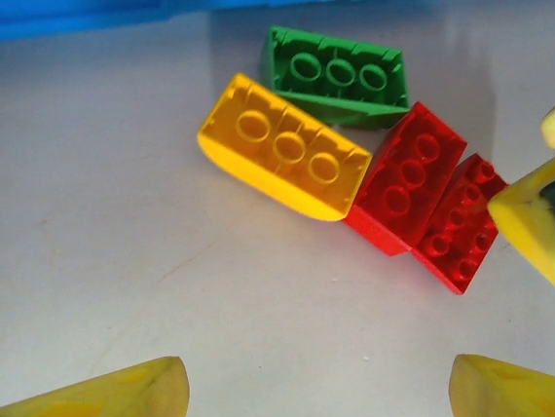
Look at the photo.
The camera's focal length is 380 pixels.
left or right: which way does the green brick near 345,82 go to reach the yellow-orange lego near 260,138?
left
With fingers that open to 2 cm, is the yellow-orange lego near 260,138 too wide for the gripper to close around it? Reply YES or NO.
YES
